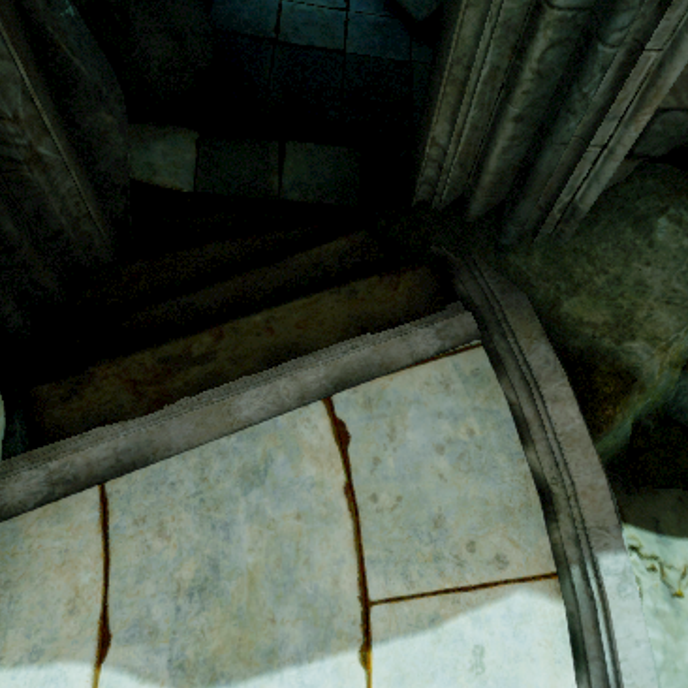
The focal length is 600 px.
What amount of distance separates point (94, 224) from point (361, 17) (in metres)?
4.67

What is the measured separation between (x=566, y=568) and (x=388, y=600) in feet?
3.84

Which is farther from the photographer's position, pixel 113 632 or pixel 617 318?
pixel 617 318

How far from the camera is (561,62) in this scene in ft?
10.4

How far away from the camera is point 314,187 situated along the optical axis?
607 cm

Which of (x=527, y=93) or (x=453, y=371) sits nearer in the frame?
(x=527, y=93)

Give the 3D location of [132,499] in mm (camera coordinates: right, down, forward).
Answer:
(-1226, 917, 3985)

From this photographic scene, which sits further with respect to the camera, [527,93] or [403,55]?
[403,55]

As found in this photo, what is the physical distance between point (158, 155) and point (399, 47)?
3297 millimetres

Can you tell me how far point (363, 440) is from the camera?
165 inches

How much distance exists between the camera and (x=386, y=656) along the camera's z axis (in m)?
3.65

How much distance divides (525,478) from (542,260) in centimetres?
159

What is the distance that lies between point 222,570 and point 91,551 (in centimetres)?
75

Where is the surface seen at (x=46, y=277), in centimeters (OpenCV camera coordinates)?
(-204, -50, 465)

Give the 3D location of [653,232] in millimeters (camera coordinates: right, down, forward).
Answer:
(2103, -761, 3746)

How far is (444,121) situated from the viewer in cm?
401

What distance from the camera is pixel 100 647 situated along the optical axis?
3.66 m

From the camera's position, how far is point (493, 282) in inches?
179

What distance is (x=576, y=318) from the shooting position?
4.36 m

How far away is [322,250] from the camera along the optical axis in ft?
16.8

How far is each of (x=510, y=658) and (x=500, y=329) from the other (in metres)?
2.18

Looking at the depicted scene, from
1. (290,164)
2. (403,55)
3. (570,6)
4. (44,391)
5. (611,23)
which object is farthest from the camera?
(403,55)

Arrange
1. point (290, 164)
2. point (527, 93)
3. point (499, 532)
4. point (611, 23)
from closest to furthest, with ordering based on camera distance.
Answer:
point (611, 23)
point (527, 93)
point (499, 532)
point (290, 164)
